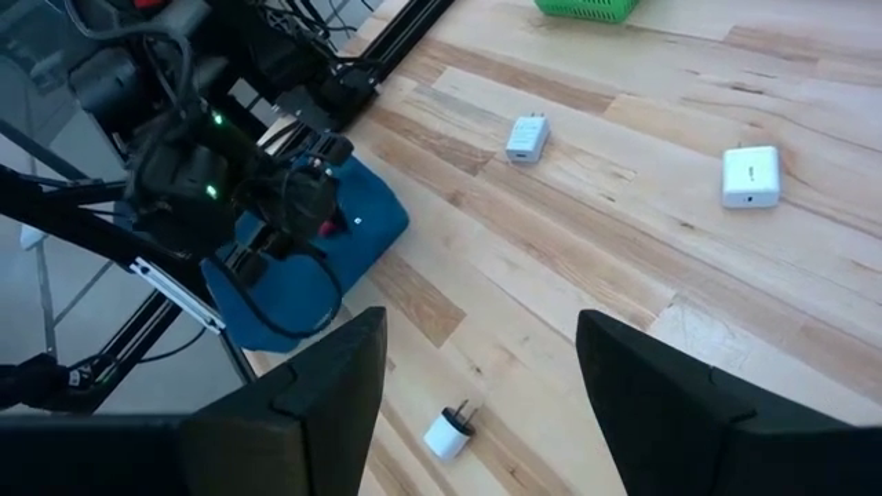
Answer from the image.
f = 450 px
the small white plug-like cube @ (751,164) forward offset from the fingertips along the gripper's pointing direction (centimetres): 28.0
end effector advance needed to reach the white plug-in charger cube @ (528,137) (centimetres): 42.4
